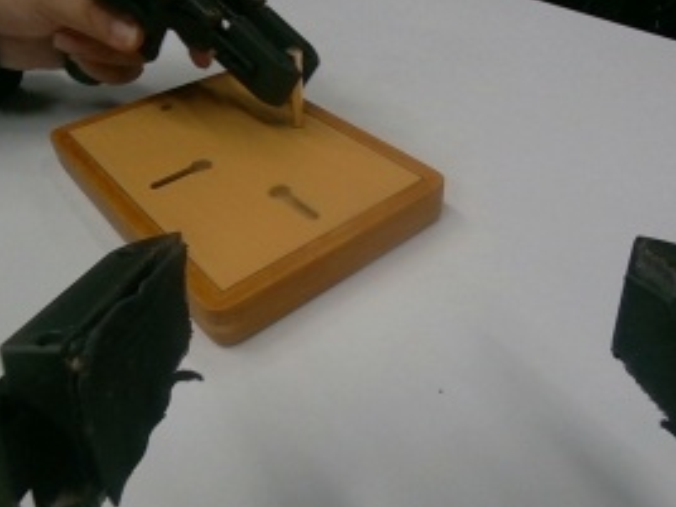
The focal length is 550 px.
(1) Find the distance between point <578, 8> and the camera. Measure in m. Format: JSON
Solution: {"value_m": 1.510}
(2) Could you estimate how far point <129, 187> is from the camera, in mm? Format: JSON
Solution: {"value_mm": 247}
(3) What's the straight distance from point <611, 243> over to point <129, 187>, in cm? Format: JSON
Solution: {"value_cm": 21.6}
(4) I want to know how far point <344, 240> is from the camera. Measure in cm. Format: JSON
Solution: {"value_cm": 21.4}
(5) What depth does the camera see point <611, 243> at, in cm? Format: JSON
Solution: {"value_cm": 23.9}
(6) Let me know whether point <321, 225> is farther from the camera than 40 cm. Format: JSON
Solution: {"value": false}
